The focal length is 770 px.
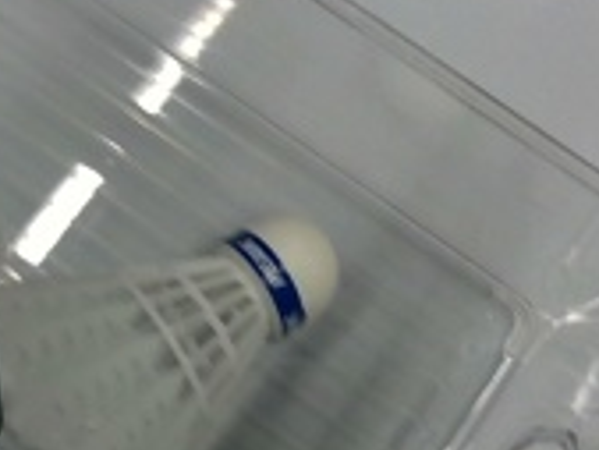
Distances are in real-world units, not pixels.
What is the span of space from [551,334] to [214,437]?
0.290 feet

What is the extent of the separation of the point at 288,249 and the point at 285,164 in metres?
0.04

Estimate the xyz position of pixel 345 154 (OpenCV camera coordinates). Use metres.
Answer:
(0.012, -0.018, 0.202)

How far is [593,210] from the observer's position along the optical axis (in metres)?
0.20

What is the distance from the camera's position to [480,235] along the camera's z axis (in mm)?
199

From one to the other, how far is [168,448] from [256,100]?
0.09 meters

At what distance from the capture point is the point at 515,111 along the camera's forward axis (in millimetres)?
206

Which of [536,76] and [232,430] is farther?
[536,76]

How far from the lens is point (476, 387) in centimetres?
19.0

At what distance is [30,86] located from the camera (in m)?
0.20

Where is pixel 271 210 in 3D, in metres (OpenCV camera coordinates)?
(-0.007, -0.003, 0.198)

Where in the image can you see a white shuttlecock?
(171, 341)

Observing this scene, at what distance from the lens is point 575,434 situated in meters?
0.19

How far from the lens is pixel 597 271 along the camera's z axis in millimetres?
198

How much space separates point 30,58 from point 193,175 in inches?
2.12

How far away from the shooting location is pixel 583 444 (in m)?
0.19

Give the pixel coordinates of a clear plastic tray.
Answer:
(593, 274)

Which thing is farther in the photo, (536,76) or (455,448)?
(536,76)

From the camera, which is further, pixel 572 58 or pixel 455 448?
pixel 572 58
